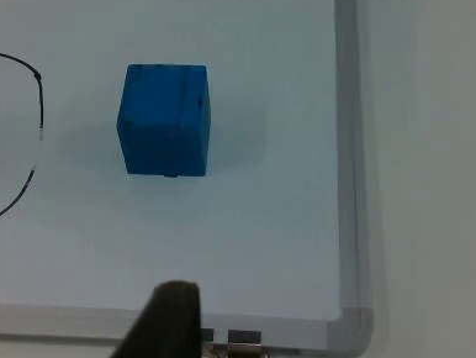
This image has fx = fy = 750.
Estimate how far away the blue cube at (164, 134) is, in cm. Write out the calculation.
Real span ≈ 6.9 cm
Edges: (164, 64), (164, 175)
Span in pixels = 175 - 64 = 111 px
Distance = focal length × real span / span in pixels = 750 × 6.9 / 111 = 46.6 cm
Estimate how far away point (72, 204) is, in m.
0.459
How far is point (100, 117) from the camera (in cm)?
50.3
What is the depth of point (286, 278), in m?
0.420
